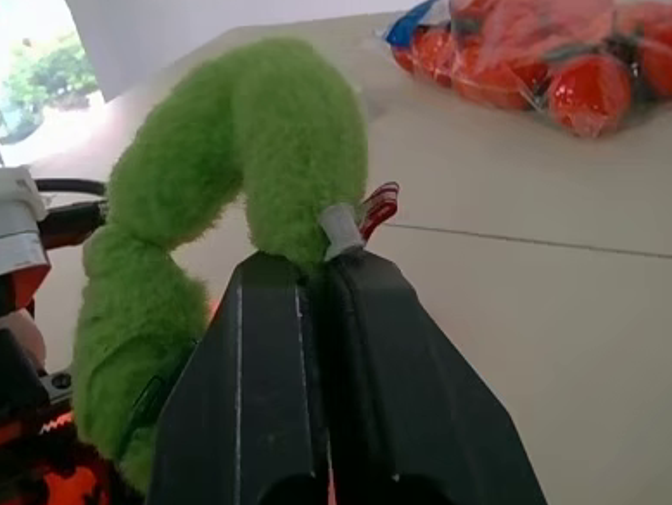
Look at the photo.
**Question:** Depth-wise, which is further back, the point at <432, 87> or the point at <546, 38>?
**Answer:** the point at <432, 87>

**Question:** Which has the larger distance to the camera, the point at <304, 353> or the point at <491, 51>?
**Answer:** the point at <491, 51>

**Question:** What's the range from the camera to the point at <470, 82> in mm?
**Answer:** about 474 mm

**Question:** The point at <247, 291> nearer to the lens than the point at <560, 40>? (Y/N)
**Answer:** Y

